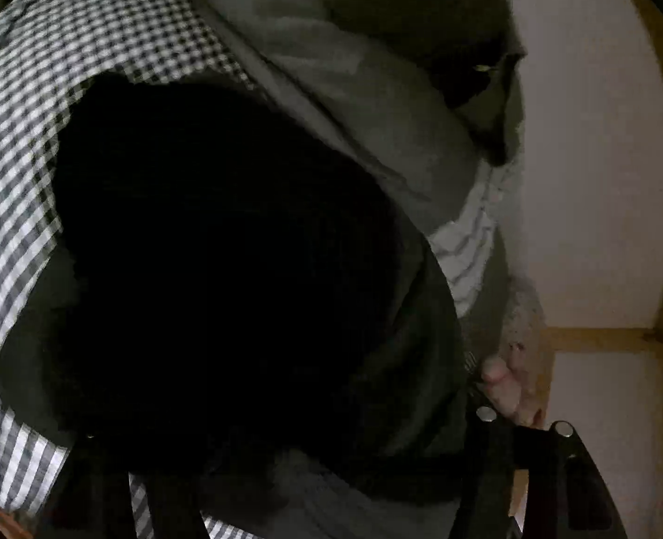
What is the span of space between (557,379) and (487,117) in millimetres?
1193

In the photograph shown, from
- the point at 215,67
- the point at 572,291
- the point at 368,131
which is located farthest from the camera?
the point at 572,291

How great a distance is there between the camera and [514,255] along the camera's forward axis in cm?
103.4

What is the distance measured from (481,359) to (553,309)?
0.65 m

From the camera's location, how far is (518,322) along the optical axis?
2.919 ft

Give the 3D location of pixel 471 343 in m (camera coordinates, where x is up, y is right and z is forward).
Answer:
(-0.203, 0.395, 0.723)

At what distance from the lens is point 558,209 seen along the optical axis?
0.81 meters

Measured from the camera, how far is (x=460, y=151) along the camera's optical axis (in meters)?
0.44

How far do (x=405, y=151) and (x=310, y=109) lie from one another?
0.434 ft

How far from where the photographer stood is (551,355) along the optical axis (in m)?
1.02

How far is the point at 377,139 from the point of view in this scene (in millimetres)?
327

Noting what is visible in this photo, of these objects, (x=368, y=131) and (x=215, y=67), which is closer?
(x=215, y=67)

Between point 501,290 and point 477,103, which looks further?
point 501,290

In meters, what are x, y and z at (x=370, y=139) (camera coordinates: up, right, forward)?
(0.160, 0.047, 0.324)

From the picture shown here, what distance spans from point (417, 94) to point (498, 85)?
15.5 centimetres

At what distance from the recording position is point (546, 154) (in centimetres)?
72.8

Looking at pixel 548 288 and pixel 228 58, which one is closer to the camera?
pixel 228 58

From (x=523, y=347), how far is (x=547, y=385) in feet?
1.30

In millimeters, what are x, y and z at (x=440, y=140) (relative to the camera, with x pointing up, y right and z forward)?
(200, 167, 389)

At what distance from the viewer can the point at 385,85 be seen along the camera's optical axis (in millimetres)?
308

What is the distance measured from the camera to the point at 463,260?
0.46 meters

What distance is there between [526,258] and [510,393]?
2.038 feet

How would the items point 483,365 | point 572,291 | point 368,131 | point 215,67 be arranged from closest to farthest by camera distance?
point 215,67 → point 368,131 → point 483,365 → point 572,291
